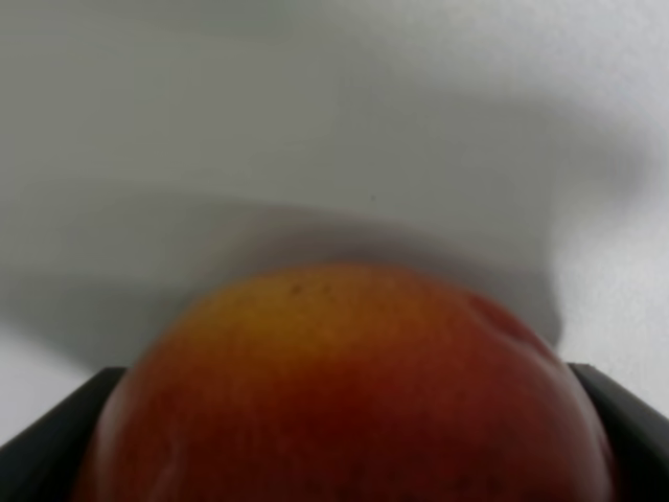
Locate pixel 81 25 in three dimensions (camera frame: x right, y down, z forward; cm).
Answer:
(-4.1, -3.6, 10.3)

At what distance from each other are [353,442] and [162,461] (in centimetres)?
2.4

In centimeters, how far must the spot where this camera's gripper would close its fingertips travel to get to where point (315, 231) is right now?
3.4

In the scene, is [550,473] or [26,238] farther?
[26,238]

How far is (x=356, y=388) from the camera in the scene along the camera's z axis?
0.270 ft

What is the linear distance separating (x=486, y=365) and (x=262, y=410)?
32 millimetres

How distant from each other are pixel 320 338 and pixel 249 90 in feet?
0.148

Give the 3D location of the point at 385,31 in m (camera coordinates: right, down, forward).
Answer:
(0.008, -0.035, 0.103)

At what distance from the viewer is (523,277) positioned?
0.403ft

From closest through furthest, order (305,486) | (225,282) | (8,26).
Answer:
1. (305,486)
2. (8,26)
3. (225,282)

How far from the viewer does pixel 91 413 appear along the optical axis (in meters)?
0.097

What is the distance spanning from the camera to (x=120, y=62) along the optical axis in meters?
0.106

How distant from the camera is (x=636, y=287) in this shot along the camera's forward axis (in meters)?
0.123

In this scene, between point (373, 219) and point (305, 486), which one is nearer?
point (305, 486)

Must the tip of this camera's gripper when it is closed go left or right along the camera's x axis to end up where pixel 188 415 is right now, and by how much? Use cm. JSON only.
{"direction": "left", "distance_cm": 2.2}

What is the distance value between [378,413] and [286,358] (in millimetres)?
15

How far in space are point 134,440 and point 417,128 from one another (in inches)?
2.62

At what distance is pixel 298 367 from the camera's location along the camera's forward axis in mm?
85

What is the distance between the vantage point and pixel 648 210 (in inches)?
4.56

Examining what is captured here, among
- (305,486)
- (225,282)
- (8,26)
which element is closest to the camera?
(305,486)

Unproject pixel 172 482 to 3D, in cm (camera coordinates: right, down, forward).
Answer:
(-2.0, 2.8, 7.9)

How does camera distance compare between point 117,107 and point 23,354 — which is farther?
point 23,354

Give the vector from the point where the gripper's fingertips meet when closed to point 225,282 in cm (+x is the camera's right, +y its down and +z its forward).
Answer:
(-2.4, -2.4, 0.5)

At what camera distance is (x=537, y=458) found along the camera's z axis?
8.1 centimetres

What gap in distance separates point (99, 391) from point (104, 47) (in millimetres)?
56

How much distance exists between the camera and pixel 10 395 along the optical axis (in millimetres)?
139
